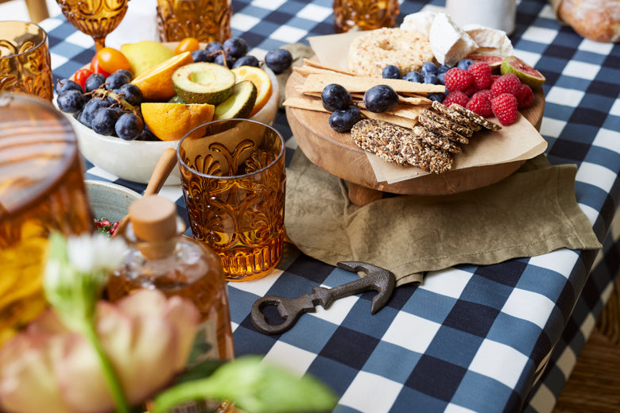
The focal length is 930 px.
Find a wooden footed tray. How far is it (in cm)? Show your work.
Pixel: (359, 167)
Edge pixels: (297, 143), (521, 164)
Apparent size = √((521 − 297)² + (164 − 143)²) = 225 px
True size ≈ 21.0 cm
Distance from the camera = focal length × true size / apparent size = 930 × 21.0 / 225 = 86.8 cm
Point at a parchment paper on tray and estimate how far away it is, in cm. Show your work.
Pixel: (477, 146)
Edge pixels: (308, 39), (529, 158)
Apparent size = √((529 − 308)² + (158 − 39)²) = 251 px
True size ≈ 23.4 cm
Distance from the camera = focal length × true size / apparent size = 930 × 23.4 / 251 = 86.7 cm
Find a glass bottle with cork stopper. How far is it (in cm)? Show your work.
Pixel: (175, 272)
Edge pixels: (129, 208), (234, 356)
Apparent size = √((234 − 129)² + (356 − 208)²) = 181 px
True size ≈ 12.2 cm
Distance from the camera = focal length × true size / apparent size = 930 × 12.2 / 181 = 62.7 cm
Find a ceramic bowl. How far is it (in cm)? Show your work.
Pixel: (145, 151)
Edge pixels: (88, 160), (276, 111)
Apparent size = √((276 − 88)² + (160 − 111)²) = 194 px
True size ≈ 19.0 cm
Distance from the camera = focal length × true size / apparent size = 930 × 19.0 / 194 = 91.1 cm
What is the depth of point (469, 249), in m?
0.864
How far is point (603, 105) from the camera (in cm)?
107.0
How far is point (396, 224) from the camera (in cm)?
88.7
